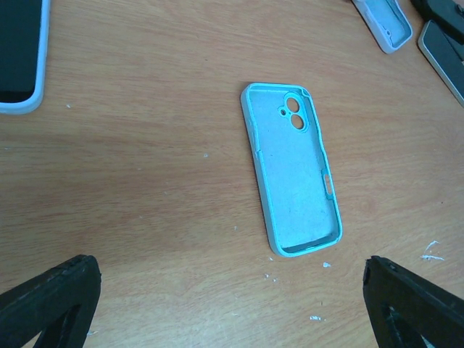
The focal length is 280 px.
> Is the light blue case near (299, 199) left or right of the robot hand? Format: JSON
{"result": "right"}
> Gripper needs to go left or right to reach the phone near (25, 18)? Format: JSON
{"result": "left"}
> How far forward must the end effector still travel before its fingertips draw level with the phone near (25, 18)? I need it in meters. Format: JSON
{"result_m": 0.122}
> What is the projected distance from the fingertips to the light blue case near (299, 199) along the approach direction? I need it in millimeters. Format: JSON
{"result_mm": 147}
